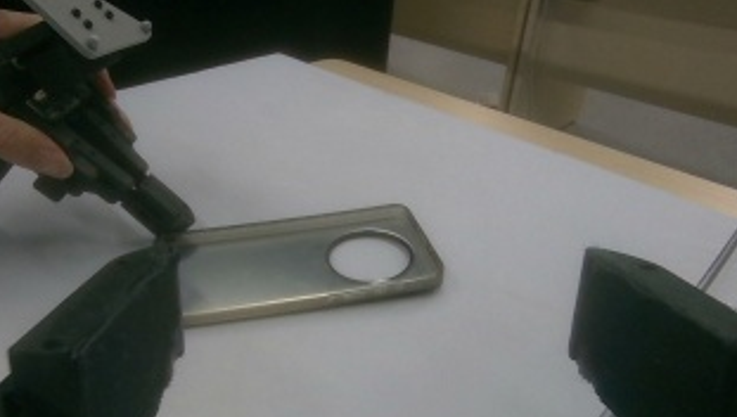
### How far is the case at [292, 266] from me, looking through this camera?
roughly 306mm

### What's farther from the viewpoint: the spot at [648, 231] or the spot at [373, 273]?
the spot at [648, 231]

### Estimate the distance from the camera to the spot at [702, 48].
roughly 1451mm

### I want the one farther from the camera, the spot at [491, 36] or the spot at [340, 41].
the spot at [491, 36]

### Check whether the distance from the camera to the spot at [650, 389] is below 180mm.
yes

### Camera-to-spot at [375, 254] range?
roughly 321mm

### Roughly how far is the spot at [650, 389] from the case at [292, 266] in the actual scene?
roughly 242mm

### Determine the distance from the spot at [491, 36] to the spot at [648, 231].
roughly 1582mm

